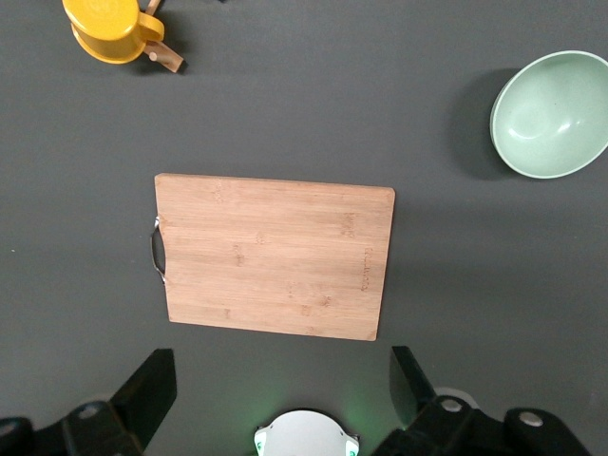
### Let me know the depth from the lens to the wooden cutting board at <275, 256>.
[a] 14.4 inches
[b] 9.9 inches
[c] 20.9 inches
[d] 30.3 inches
[c] 20.9 inches

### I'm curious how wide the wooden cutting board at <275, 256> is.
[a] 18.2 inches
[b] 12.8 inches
[b] 12.8 inches

